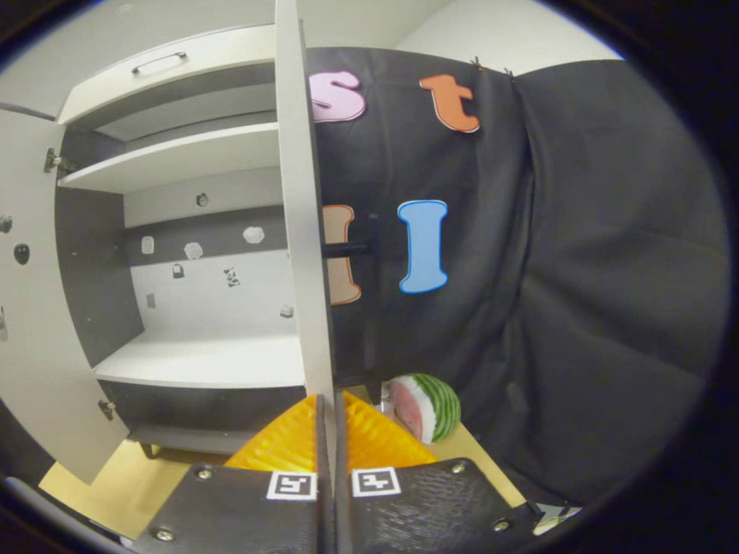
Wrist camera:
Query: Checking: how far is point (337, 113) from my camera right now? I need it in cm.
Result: It's about 63.0 centimeters away.
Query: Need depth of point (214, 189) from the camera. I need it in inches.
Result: Its depth is about 23.1 inches.
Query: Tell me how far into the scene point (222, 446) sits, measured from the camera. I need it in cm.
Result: 47.3 centimeters from the camera.
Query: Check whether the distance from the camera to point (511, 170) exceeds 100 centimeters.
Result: no
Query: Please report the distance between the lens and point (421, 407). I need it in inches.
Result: 24.6 inches.
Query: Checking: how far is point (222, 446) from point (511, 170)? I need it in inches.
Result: Estimated: 44.5 inches.
